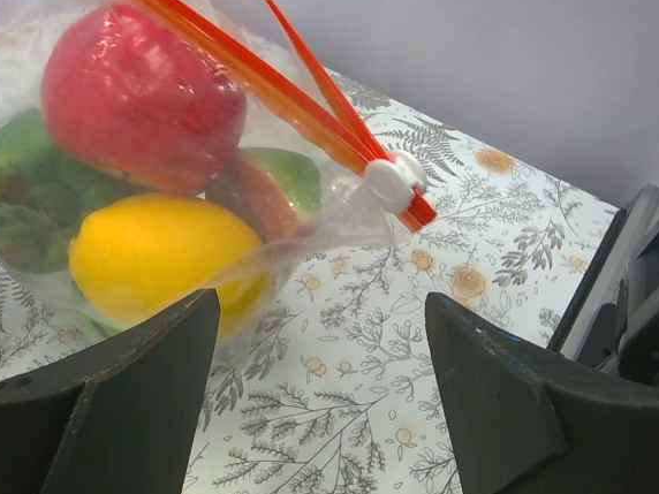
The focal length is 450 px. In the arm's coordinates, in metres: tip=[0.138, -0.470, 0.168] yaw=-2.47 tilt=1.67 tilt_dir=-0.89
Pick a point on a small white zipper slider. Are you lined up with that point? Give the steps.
Small white zipper slider: pixel (389, 183)
Spot straight below the gripper: (288, 463)
Error right in the picture ≈ 0.014 m
Error up in the picture ≈ 0.013 m
Picture right, in the arm's axes = (cos(yaw), sin(yaw)) = (cos(-2.47), sin(-2.47)) = (-0.783, -0.622)
Picture up, in the arm's axes = (-sin(yaw), cos(yaw)) = (0.622, -0.783)
Move = error right · picture right + error up · picture up = 0.014 · (-0.783, -0.622) + 0.013 · (0.622, -0.783) = (-0.003, -0.019) m
New position = tip + move = (0.138, -0.470) + (-0.003, -0.019) = (0.135, -0.489) m
Length of the move = √((-0.003)² + (-0.019)²) = 0.019 m
Lined up (within 0.02 m)? 0.019 < 0.02, so yes
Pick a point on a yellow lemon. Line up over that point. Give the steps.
Yellow lemon: pixel (161, 261)
Spot straight below the gripper: (288, 463)
Error right in the picture ≈ -0.064 m
Error up in the picture ≈ 0.034 m
Picture right, in the arm's axes = (cos(yaw), sin(yaw)) = (cos(-2.47), sin(-2.47)) = (-0.783, -0.622)
Picture up, in the arm's axes = (-sin(yaw), cos(yaw)) = (0.622, -0.783)
Move = error right · picture right + error up · picture up = -0.064 · (-0.783, -0.622) + 0.034 · (0.622, -0.783) = (0.071, 0.013) m
New position = tip + move = (0.138, -0.470) + (0.071, 0.013) = (0.209, -0.457) m
Length of the move = √(0.071² + 0.013²) = 0.072 m
Lined up to begin with (within 0.02 m)? 0.072 ≥ 0.02, so no
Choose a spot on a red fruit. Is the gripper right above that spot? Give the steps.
Red fruit: pixel (138, 95)
Spot straight below the gripper: (288, 463)
Error right in the picture ≈ -0.076 m
Error up in the picture ≈ 0.073 m
Picture right, in the arm's axes = (cos(yaw), sin(yaw)) = (cos(-2.47), sin(-2.47)) = (-0.783, -0.622)
Picture up, in the arm's axes = (-sin(yaw), cos(yaw)) = (0.622, -0.783)
Move = error right · picture right + error up · picture up = -0.076 · (-0.783, -0.622) + 0.073 · (0.622, -0.783) = (0.105, -0.010) m
New position = tip + move = (0.138, -0.470) + (0.105, -0.010) = (0.243, -0.480) m
Length of the move = √(0.105² + (-0.010)²) = 0.105 m
Lined up (within 0.02 m)? 0.105 ≥ 0.02, so no
